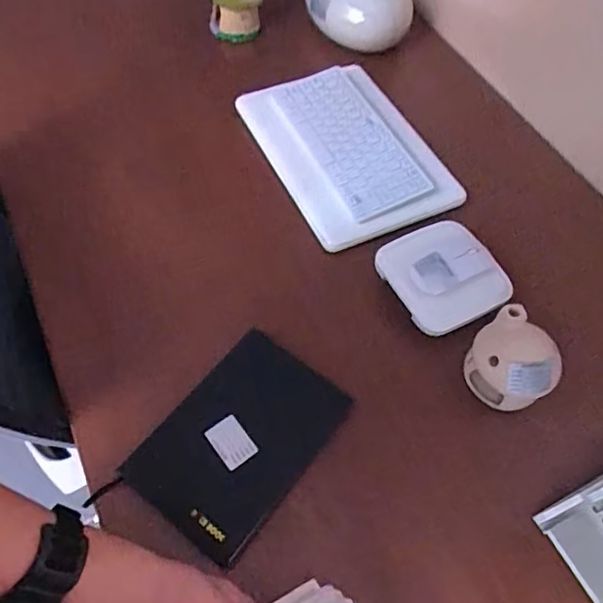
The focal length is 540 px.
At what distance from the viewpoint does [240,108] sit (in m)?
0.85

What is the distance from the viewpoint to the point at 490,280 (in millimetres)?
643

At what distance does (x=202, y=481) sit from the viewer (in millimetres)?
628

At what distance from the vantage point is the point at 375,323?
67.6cm

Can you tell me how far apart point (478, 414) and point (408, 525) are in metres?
0.14

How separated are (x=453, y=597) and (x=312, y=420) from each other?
22.8 centimetres

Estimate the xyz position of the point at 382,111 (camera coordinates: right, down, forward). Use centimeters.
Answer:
(12.2, -28.7, 81.8)

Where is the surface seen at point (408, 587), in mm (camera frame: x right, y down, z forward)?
(109, 290, 550)

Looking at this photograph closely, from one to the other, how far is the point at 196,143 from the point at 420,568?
2.490 feet

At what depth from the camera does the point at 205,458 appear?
0.63 m

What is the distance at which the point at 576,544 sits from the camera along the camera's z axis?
0.54 meters

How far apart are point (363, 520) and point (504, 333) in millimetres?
251

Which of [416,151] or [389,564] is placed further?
[416,151]

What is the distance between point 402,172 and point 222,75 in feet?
1.40

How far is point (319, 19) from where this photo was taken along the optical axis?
0.93m

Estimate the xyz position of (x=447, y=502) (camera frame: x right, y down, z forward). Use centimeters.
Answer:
(15.6, 21.4, 57.7)

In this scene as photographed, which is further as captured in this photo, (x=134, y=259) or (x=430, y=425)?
(x=134, y=259)

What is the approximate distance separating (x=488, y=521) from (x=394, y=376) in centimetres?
18.1

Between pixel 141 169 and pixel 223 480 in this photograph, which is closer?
pixel 223 480

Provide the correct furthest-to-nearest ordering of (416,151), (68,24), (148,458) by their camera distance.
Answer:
1. (68,24)
2. (416,151)
3. (148,458)

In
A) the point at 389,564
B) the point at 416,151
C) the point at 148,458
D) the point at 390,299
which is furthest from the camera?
the point at 416,151

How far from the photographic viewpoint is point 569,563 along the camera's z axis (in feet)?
1.75

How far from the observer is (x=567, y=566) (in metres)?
0.53
